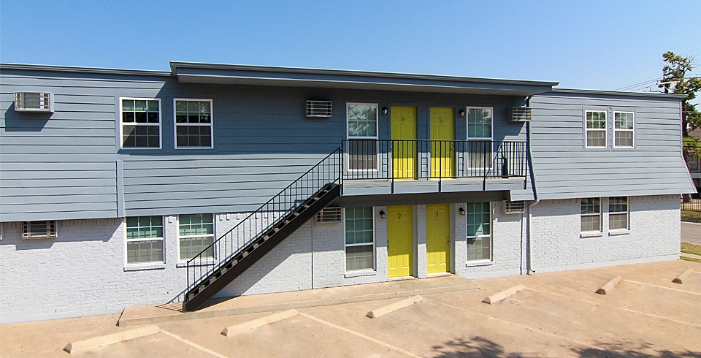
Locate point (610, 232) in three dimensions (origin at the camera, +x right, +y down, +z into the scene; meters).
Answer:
(8.15, 1.68, 13.28)

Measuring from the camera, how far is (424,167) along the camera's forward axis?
1120 cm

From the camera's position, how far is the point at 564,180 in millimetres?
12406

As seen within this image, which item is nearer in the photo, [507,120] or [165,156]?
[165,156]

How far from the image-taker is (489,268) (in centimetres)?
1193

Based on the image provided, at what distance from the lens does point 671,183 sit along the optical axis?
45.4 feet

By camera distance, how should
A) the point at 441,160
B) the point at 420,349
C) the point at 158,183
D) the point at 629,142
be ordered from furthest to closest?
the point at 629,142
the point at 441,160
the point at 158,183
the point at 420,349

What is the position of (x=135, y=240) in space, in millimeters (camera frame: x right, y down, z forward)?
(-4783, 1356, 9430)

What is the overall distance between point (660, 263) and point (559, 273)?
13.7ft

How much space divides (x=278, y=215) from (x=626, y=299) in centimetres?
872

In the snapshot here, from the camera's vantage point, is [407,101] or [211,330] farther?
[407,101]

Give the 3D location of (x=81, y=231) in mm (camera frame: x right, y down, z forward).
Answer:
(-5776, 1121, 9102)

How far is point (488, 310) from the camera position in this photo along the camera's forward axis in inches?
373

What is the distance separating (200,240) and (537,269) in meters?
9.38

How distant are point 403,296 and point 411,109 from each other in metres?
4.75

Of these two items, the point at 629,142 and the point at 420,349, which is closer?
the point at 420,349

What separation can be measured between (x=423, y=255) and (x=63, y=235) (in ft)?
27.6

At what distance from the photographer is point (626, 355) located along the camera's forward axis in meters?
7.31

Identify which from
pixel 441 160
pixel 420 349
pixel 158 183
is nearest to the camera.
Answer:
pixel 420 349

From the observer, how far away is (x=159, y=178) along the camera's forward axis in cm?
944

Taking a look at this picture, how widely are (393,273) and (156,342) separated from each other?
19.4 feet

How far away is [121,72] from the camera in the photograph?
9188 millimetres

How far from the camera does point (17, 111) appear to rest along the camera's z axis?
8.64 m
